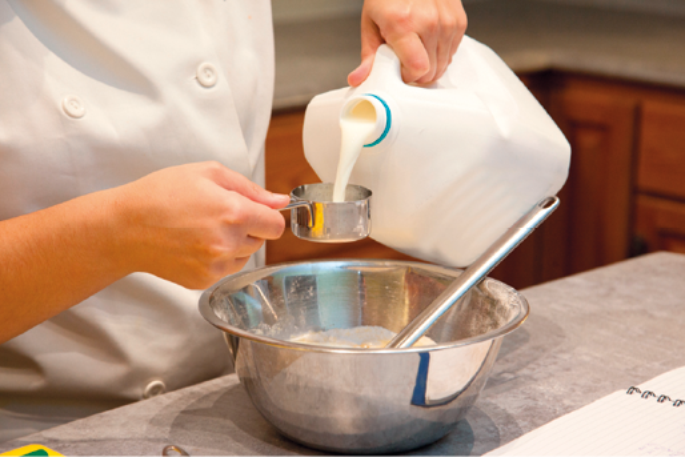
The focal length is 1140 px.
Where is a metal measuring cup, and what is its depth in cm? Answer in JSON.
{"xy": [329, 213], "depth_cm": 92.6}
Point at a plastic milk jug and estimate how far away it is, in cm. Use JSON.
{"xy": [441, 153], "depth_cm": 98.0}
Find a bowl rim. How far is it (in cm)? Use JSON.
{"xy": [332, 349], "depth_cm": 83.9}
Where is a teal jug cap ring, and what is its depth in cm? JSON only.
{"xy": [387, 121], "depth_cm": 95.5}
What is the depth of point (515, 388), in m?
1.009
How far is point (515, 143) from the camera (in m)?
1.004
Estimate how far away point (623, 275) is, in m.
1.330
